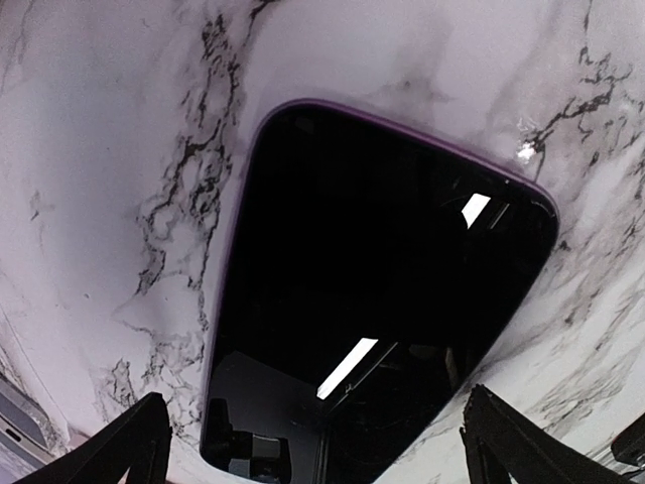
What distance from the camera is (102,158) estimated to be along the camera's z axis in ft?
0.267

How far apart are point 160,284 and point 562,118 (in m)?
0.115

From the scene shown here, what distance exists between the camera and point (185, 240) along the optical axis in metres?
0.088

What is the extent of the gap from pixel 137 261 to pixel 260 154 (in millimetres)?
55

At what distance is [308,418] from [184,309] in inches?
2.05

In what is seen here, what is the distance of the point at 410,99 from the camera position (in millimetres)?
66

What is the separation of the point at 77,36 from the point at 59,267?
79 mm

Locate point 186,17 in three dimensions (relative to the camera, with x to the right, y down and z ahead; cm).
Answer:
(-2.8, -5.0, 6.3)

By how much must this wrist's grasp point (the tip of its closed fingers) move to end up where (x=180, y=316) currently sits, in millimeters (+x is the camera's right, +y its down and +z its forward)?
(-42, -28, 7)

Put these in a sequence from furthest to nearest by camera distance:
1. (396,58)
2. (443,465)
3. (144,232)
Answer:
1. (443,465)
2. (144,232)
3. (396,58)

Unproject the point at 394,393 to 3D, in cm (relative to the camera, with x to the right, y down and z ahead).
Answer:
(2.3, 4.4, 9.1)

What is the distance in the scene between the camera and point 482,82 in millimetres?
61

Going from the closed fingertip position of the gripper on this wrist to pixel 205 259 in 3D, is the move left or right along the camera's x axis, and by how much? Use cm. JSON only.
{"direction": "left", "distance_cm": 3.0}

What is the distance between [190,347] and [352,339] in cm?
5.6

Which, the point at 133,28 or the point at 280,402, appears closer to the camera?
the point at 133,28

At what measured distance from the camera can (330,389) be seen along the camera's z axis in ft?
0.306

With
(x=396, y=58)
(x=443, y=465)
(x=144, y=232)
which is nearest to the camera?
(x=396, y=58)

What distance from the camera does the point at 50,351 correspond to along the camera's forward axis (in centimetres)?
12.9

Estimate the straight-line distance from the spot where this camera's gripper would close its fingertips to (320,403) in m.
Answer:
0.004

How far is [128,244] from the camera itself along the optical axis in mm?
92

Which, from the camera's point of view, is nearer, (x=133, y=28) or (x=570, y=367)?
(x=133, y=28)

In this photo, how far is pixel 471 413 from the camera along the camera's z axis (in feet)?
0.296

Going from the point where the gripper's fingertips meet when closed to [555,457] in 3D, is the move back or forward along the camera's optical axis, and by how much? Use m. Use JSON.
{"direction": "back", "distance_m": 0.042}

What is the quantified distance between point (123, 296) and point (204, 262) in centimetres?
3.7

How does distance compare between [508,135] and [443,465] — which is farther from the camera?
[443,465]

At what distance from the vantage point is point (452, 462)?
0.389ft

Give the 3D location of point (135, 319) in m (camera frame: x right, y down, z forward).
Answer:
(-0.061, 0.027, 0.105)
